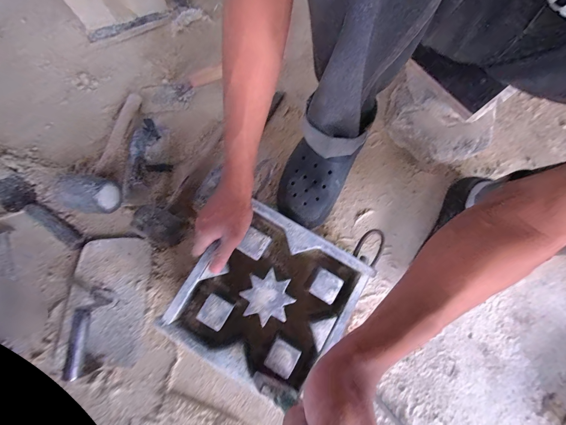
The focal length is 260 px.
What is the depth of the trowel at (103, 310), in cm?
45.4
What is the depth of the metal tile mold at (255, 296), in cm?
40.2
